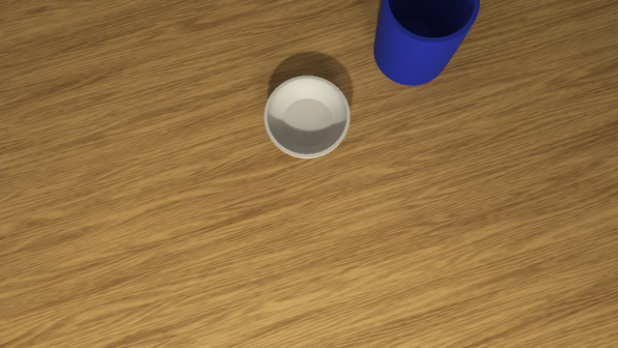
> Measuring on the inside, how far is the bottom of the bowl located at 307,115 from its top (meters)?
0.022 metres
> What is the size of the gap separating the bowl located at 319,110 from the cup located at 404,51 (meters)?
0.058 metres
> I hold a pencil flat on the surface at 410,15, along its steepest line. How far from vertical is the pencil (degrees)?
4°
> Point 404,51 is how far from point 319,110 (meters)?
0.117 metres
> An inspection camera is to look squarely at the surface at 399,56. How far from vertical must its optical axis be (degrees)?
89°
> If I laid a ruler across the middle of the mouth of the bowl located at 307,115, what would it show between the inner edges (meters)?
0.086 metres
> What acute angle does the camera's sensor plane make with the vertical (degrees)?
77°
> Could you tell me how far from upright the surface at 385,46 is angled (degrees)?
1°
